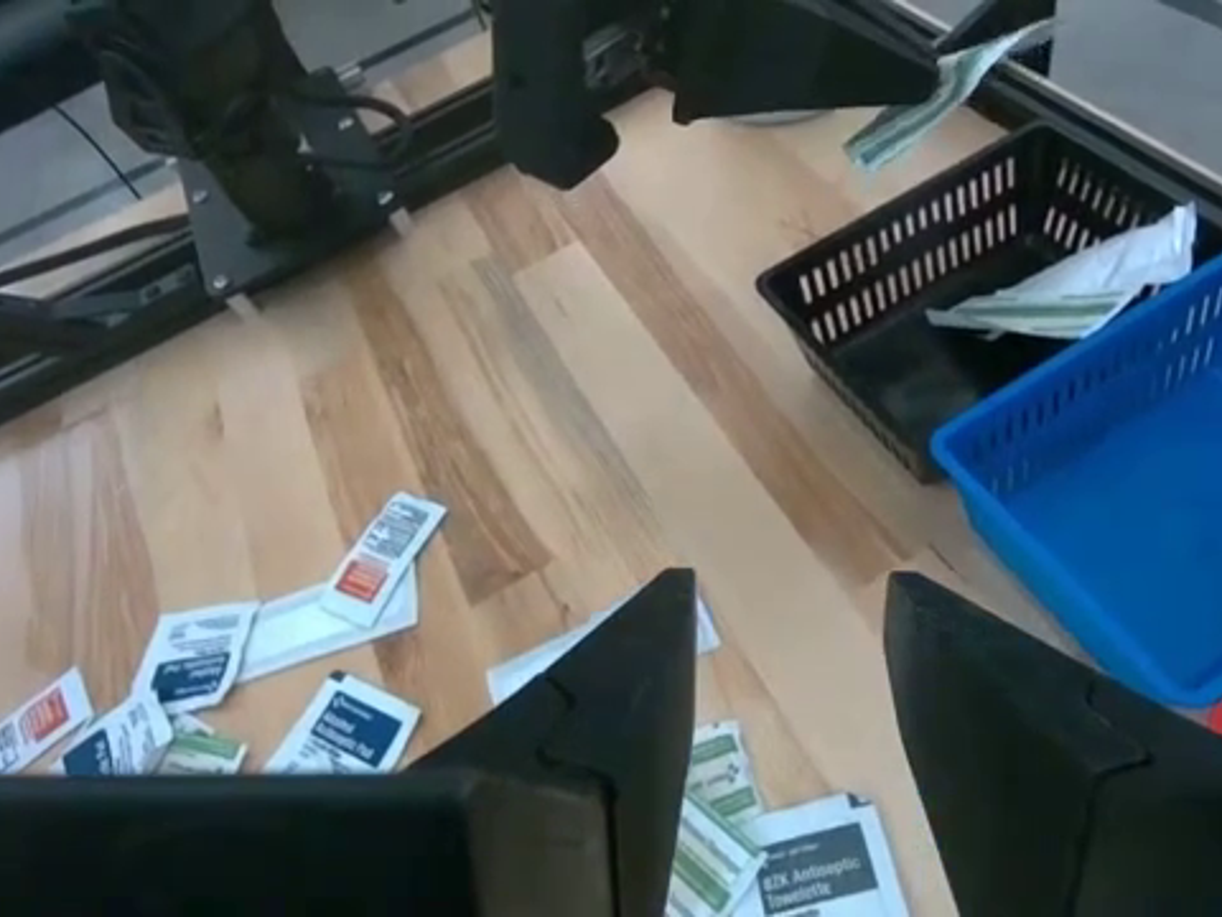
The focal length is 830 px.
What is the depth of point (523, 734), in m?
0.063
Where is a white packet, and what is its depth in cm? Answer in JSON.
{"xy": [54, 711], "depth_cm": 35.6}
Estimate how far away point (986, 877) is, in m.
0.076
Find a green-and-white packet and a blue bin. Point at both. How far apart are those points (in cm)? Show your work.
Green-and-white packet: at (721, 788), depth ≈ 28.2 cm
Blue bin: at (1213, 472), depth ≈ 30.7 cm
Offset across the image ≈ 21.4 cm
Depth offset = 30.7 - 28.2 = 2.5 cm
Total distance = √(offset across the image² + depth offset²) = √(21.4² + 2.5²) = 21.5 cm
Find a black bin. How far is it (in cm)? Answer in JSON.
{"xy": [1037, 199], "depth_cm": 37.9}
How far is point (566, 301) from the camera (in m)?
0.442
